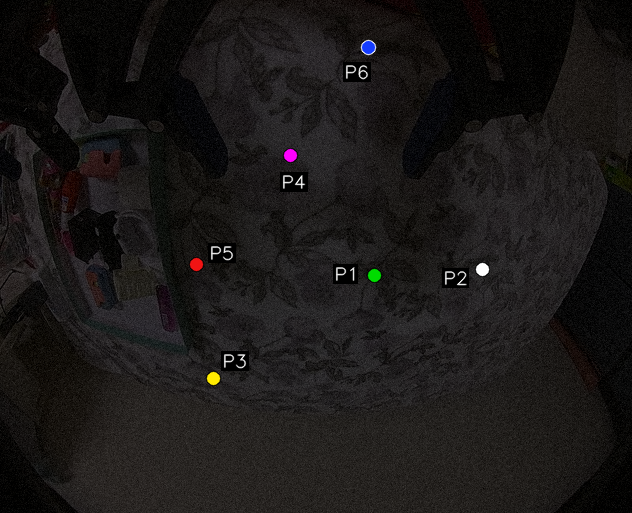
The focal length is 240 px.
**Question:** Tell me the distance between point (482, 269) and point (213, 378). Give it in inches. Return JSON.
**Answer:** {"value_in": 18.7}

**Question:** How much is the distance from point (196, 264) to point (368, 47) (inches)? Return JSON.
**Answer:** {"value_in": 11.1}

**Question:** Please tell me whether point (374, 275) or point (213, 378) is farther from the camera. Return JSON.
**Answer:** {"value": "point (213, 378)"}

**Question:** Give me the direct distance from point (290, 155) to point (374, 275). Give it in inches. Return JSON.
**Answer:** {"value_in": 6.4}

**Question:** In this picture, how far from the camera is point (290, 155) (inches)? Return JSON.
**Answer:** {"value_in": 8.1}

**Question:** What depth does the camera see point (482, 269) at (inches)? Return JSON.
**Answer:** {"value_in": 11.4}

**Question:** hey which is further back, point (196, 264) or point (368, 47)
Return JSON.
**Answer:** {"value": "point (196, 264)"}

